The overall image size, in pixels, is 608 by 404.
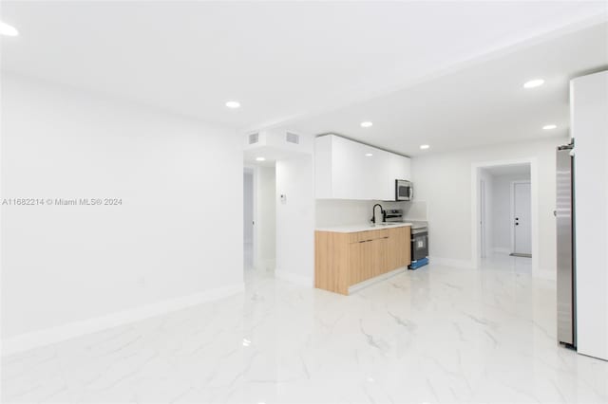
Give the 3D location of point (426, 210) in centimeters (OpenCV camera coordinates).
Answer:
(264, 17, 639)

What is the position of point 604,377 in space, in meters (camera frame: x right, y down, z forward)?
(2.14, 1.25, 2.10)

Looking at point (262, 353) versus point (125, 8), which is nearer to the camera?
point (125, 8)

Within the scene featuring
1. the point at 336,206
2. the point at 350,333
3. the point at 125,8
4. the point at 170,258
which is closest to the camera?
the point at 125,8

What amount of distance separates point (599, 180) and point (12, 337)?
495 cm

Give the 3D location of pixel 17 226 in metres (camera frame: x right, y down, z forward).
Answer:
(-2.46, 0.21, 2.54)

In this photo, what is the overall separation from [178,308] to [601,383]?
12.6 ft

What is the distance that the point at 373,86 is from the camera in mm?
2729

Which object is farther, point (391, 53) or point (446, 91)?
point (446, 91)

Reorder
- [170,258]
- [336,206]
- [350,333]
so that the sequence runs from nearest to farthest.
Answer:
[350,333], [170,258], [336,206]

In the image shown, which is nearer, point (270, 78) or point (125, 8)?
point (125, 8)

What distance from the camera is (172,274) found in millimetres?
3500

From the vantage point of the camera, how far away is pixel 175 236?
3529mm

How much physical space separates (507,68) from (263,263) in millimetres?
4806

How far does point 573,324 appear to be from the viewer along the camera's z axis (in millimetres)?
2488

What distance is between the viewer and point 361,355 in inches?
95.4

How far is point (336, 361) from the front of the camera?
2322 millimetres

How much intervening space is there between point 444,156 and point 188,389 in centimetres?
596

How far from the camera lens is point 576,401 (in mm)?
1850

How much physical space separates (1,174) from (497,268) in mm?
7231

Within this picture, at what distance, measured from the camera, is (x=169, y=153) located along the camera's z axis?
11.5 feet

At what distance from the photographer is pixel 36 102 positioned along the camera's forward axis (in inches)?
104

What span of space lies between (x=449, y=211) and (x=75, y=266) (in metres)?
6.10
